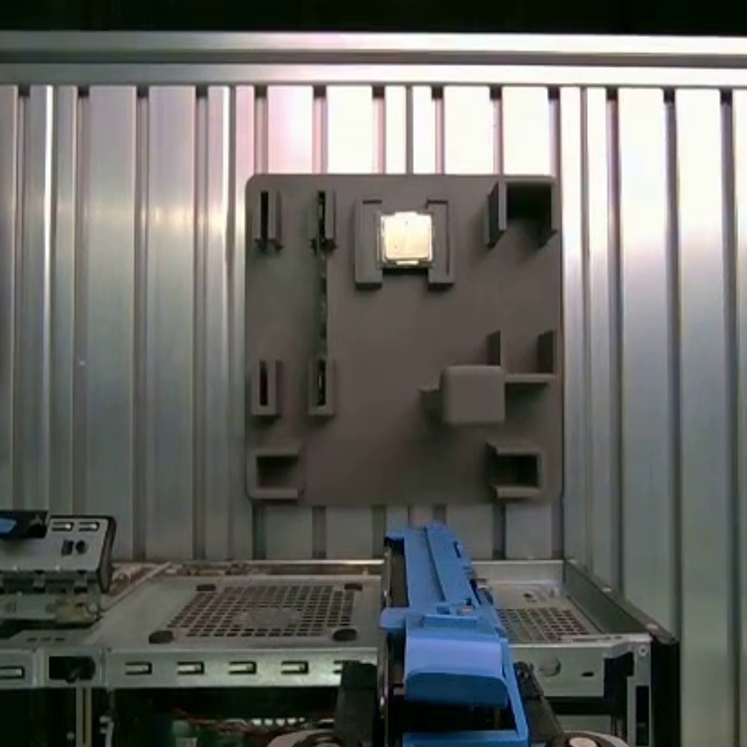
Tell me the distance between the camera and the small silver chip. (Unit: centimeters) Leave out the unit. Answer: 45.9
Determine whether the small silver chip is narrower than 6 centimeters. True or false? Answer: True
